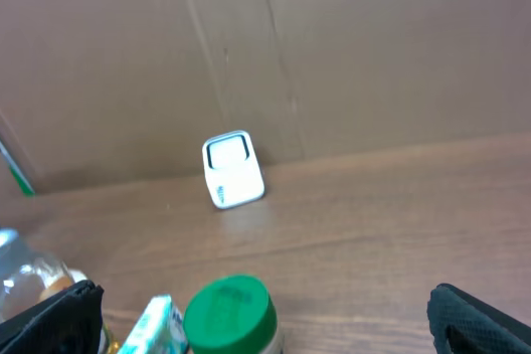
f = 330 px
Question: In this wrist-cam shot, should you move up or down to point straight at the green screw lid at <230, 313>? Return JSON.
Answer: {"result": "down"}

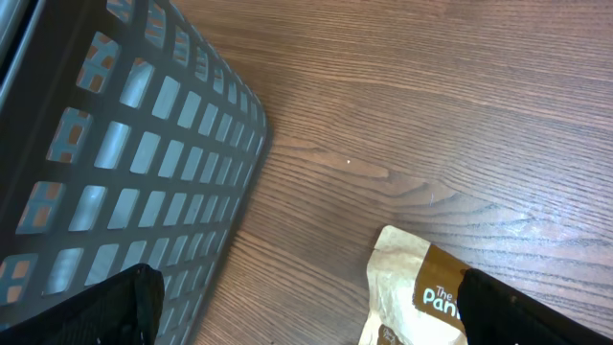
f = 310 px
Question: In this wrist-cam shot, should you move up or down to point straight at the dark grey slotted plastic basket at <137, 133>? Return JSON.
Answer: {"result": "up"}

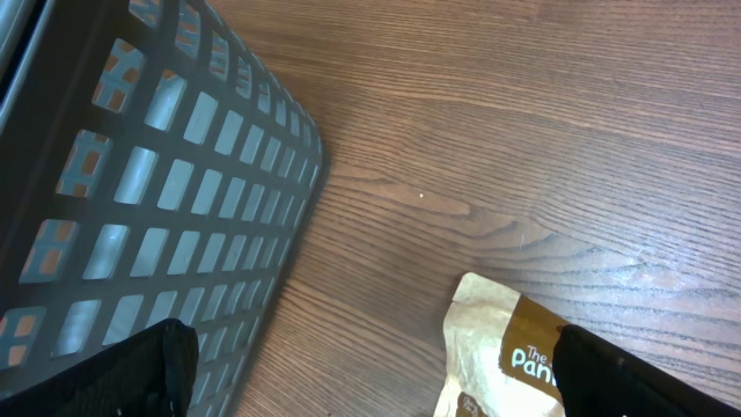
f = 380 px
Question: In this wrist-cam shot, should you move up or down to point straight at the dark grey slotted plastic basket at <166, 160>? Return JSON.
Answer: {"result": "up"}

